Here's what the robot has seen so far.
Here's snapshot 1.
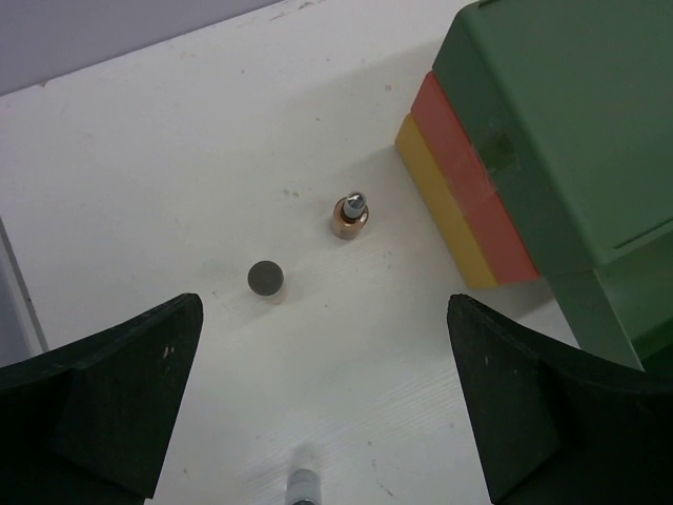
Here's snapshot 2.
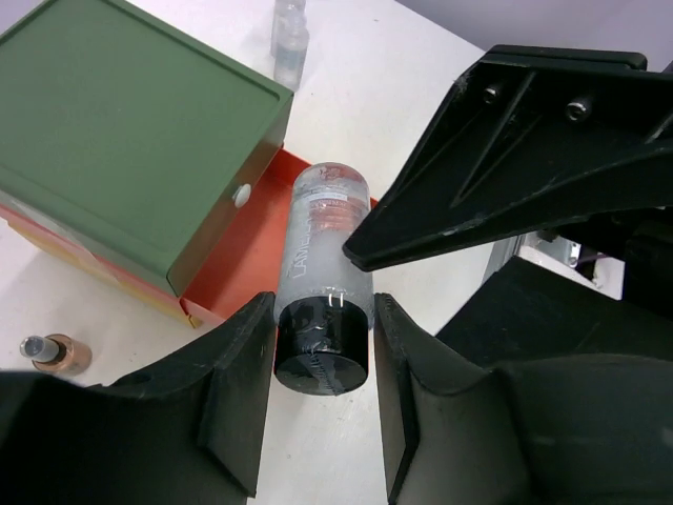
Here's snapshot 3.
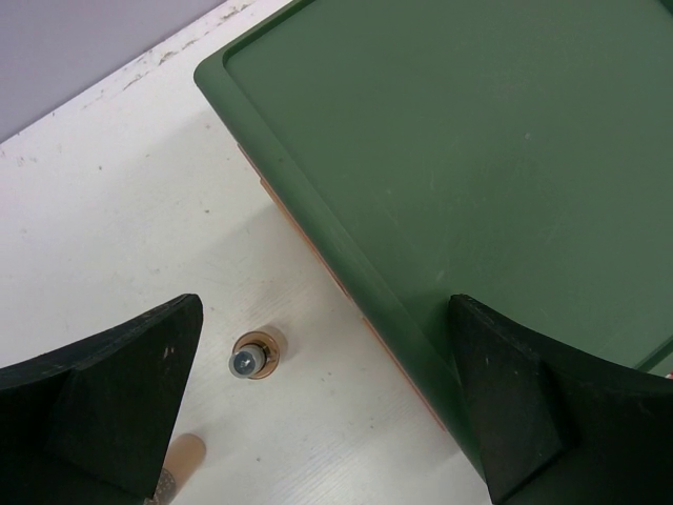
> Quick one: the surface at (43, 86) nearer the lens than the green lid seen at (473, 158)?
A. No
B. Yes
A.
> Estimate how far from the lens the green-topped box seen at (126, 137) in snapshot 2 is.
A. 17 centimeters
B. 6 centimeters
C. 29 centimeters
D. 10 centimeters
C.
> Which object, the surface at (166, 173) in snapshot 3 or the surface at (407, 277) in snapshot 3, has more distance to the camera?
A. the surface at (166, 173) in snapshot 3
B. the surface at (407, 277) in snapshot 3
A.
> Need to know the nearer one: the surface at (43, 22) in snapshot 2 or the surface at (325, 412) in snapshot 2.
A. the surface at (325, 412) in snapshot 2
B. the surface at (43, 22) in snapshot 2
B.
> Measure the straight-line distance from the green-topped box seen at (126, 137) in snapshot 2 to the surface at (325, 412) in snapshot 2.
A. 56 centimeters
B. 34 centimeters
B.
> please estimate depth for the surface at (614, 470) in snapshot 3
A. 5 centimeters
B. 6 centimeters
B.
